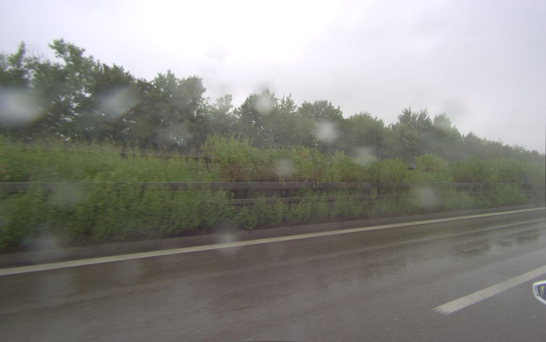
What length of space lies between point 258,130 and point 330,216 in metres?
27.0

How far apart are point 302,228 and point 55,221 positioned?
17.9 ft

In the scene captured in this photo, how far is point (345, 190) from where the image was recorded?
9.09 metres

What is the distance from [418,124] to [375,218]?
4408 cm

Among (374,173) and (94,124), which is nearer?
(374,173)

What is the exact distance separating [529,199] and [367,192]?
43.6 feet

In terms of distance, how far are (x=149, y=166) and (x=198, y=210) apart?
5.66 feet

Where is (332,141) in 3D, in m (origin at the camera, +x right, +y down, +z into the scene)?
(7.77, -4.03, 37.58)

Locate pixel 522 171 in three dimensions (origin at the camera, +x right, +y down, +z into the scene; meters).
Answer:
(14.28, -0.07, 16.14)

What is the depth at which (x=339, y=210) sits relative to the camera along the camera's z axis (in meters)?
8.78

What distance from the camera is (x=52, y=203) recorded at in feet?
16.6

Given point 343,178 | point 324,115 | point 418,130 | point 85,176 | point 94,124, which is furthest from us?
point 418,130

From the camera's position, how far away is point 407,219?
10182 millimetres

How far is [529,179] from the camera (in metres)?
16.2

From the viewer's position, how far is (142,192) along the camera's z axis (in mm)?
5791

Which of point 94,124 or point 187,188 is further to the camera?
point 94,124

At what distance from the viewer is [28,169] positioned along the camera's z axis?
216 inches

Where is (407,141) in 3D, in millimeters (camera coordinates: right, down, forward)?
(20686, -4782, 43879)

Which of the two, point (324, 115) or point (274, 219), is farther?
point (324, 115)

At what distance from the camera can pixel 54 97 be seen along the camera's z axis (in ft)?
76.7

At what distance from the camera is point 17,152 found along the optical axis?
5.83 metres

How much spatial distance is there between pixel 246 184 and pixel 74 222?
3.78m

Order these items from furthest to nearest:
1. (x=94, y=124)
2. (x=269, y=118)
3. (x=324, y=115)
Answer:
(x=324, y=115), (x=269, y=118), (x=94, y=124)
